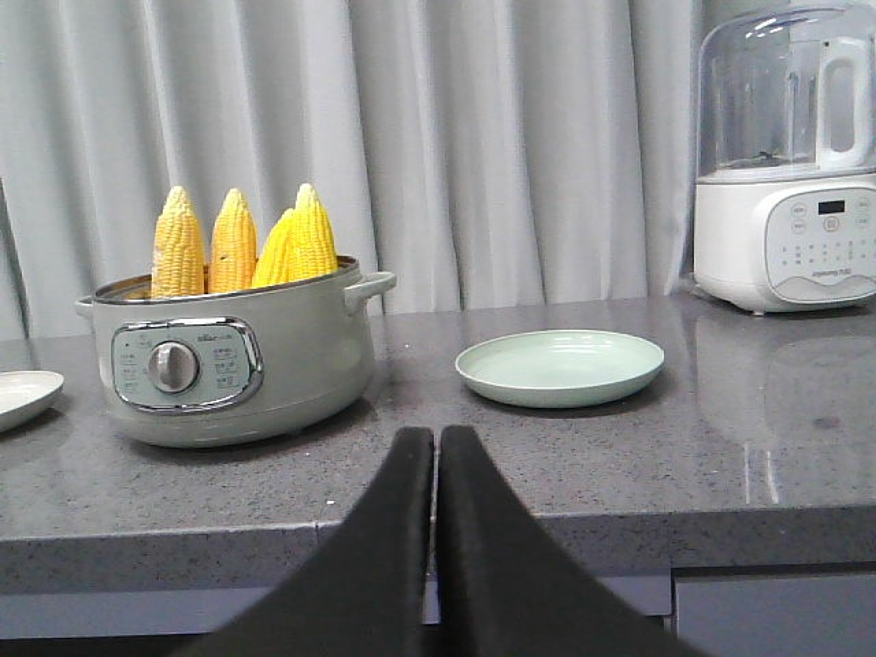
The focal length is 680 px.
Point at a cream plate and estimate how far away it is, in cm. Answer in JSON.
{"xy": [542, 368], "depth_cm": 69.3}
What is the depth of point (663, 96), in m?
0.974
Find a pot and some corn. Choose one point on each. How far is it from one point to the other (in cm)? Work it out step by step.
Pot: pixel (205, 370), depth ≈ 52.4 cm
Corn: pixel (233, 259), depth ≈ 69.2 cm
Gap across the image ≈ 10.2 cm
Depth gap = 69.2 − 52.4 = 16.8 cm
Distance = √(gap across the image² + depth gap²) = √(10.2² + 16.8²) = 19.7 cm
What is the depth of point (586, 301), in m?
1.036
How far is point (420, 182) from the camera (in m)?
1.024
